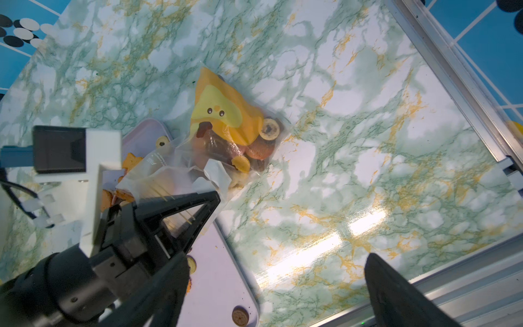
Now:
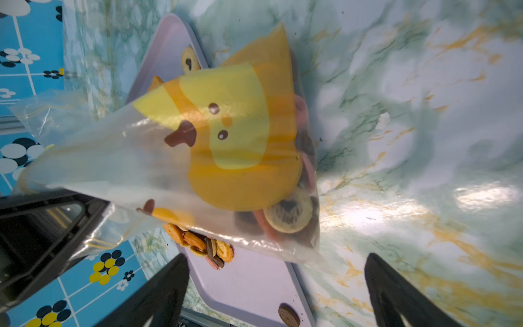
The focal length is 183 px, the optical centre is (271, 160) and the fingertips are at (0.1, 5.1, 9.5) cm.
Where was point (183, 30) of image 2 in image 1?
[158, 126]
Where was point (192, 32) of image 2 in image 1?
[166, 128]
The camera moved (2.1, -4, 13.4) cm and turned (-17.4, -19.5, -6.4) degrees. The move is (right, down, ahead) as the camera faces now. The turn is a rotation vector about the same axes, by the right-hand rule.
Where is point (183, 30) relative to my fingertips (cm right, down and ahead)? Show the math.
Match in image 1: (158, 126)
Lens distortion: small
Corrected for the turn = (158, 126) rotated by (17.4, 19.5, 6.4) degrees = (231, 63)
Parallax in x = 231 - 183 = 48 px
Pixels from centre = 231 - 271 = -40 px
Depth = (focal length × move right - pixels from centre × move ahead) / parallax = (183 × 2.1 - (-40) × 13.4) / 48 = (384.3 - (-536)) / 48 = 920.3 / 48 = 19.2 cm
Right of the camera ≈ -9.3 cm
Down from the camera ≈ -12.8 cm
Offset = (right, down, depth) - fingertips = (-9.3, -12.8, 19.2) - (0.1, 5.1, 9.5) = (-9.4, -17.9, 9.7) cm
If I closed now, would that point be between the fingertips? no
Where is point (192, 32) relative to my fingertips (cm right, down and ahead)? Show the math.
Match in image 1: (166, 128)
Lens distortion: small
Corrected for the turn = (166, 128) rotated by (17.4, 19.5, 6.4) degrees = (238, 65)
Parallax in x = 238 - 192 = 46 px
Pixels from centre = 238 - 271 = -33 px
Depth = (focal length × move right - pixels from centre × move ahead) / parallax = (183 × 2.1 - (-33) × 13.4) / 46 = (384.3 - (-442.2)) / 46 = 826.5 / 46 = 18.0 cm
Right of the camera ≈ -7.8 cm
Down from the camera ≈ -11.8 cm
Offset = (right, down, depth) - fingertips = (-7.8, -11.8, 18.0) - (0.1, 5.1, 9.5) = (-7.9, -16.9, 8.5) cm
If I closed now, would that point be between the fingertips? no
